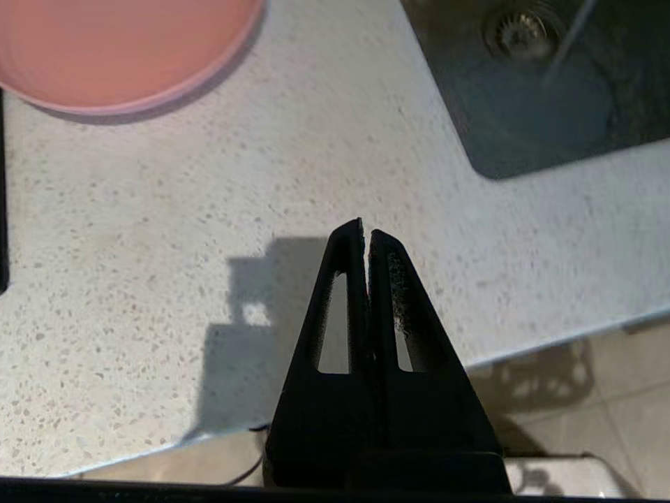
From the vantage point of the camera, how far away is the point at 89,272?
0.882 feet

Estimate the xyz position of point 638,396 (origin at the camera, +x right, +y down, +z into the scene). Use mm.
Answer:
(659, 315, 1008)

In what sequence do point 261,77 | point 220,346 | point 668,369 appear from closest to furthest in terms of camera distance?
point 220,346 < point 261,77 < point 668,369

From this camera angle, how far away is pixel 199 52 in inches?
12.39

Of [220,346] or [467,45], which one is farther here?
[467,45]

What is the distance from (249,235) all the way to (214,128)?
0.271 feet

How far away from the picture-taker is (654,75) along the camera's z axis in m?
0.335

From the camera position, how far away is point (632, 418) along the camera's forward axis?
995 millimetres

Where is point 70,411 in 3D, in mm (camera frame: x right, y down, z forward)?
(-146, 88, 243)

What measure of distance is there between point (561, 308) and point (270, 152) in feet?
0.664

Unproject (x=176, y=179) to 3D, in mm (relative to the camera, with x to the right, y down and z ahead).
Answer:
(-103, -46, 291)

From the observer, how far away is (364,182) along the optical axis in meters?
0.294

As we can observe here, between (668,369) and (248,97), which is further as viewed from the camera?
(668,369)

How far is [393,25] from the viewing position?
0.345 metres

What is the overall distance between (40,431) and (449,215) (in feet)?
0.870

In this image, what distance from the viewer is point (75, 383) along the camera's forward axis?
0.813 feet

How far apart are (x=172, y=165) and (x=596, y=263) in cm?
27.2

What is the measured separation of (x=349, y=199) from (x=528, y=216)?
0.112 m

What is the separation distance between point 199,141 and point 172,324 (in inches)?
4.82

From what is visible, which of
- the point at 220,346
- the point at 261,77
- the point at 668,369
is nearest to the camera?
the point at 220,346

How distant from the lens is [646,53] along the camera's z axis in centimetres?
34.2

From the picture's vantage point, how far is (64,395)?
0.807 ft
